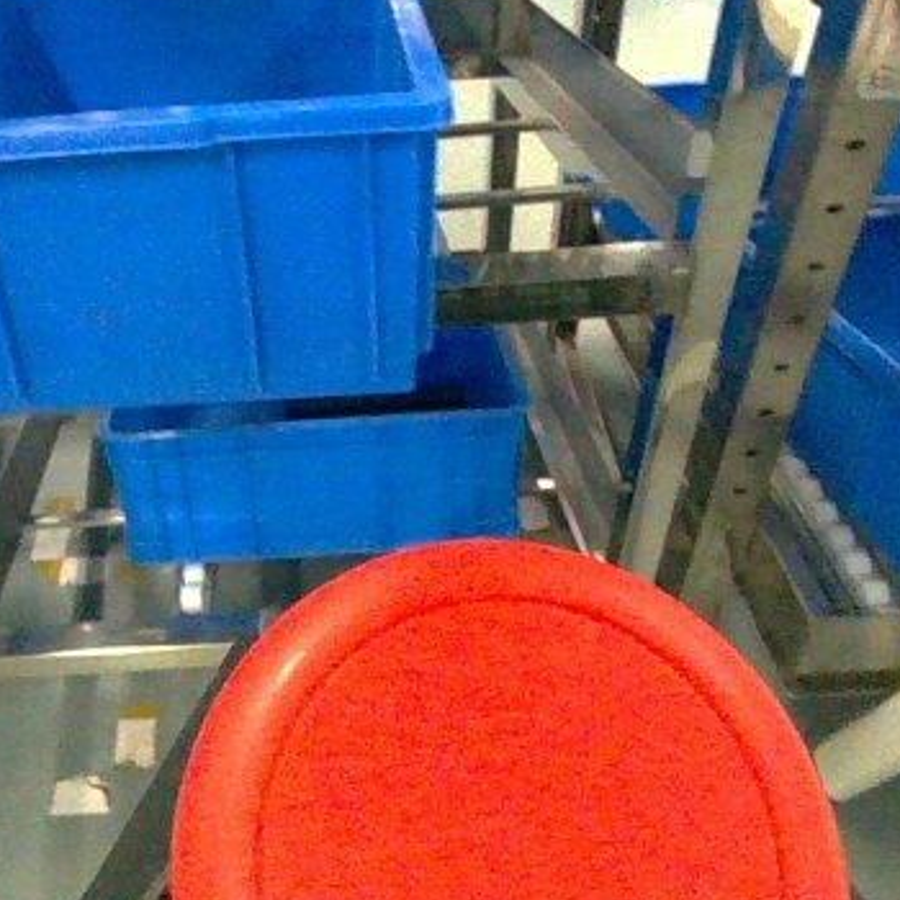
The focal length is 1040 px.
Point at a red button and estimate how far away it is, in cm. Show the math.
Position in the image: (510, 790)
Opposite edges: (183, 786), (821, 786)
Span in the image = 821 − 183 = 638 px
Physical span ≈ 4.1 cm
Depth = focal length × physical span / span in the image = 1040 × 4.1 / 638 = 6.7 cm
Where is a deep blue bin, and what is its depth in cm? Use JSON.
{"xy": [122, 186], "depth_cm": 51.5}
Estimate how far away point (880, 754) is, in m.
0.932
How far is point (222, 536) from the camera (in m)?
1.081
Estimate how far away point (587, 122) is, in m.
1.063
